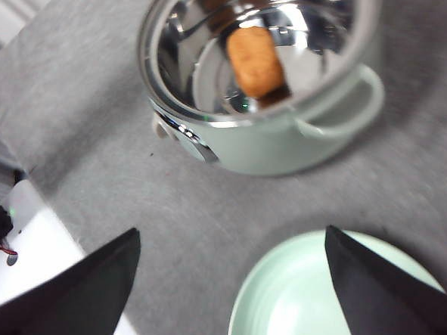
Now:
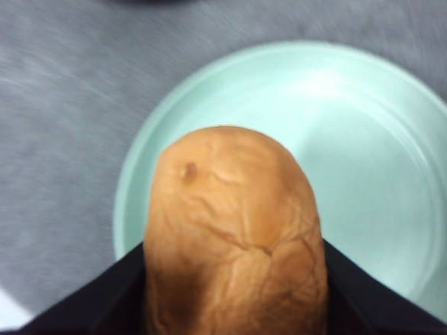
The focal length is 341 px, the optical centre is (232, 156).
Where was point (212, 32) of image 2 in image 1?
[300, 202]
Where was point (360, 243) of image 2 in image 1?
out of view
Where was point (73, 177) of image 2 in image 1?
[201, 285]
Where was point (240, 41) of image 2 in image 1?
[318, 212]
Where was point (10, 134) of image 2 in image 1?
[167, 247]
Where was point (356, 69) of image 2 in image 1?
[395, 255]
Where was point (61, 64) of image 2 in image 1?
[203, 206]
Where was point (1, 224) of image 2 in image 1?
[155, 306]
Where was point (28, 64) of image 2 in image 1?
[183, 202]
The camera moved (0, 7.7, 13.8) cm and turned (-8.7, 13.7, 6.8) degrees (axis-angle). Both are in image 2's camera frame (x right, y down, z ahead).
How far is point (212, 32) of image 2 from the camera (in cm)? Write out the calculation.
Match in image 1: (300, 202)
Lens distortion: small
Without the rotation = (300, 202) rotated by (8.7, -13.7, -6.8) degrees = (219, 146)
Disparity in y = 146 − 32 = 114 px
Pixels from centre = 146 − 156 = -10 px
Depth = (focal length × move down − pixels from centre × move ahead) / disparity = (341 × 7.7 − (-10) × 13.8) / 114 = (2625.7 − (-138)) / 114 = 2763.7 / 114 = 24.2 cm
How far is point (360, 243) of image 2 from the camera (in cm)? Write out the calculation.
Match in image 1: out of view, so can't triangulate
Depth ≈ 19.5 cm
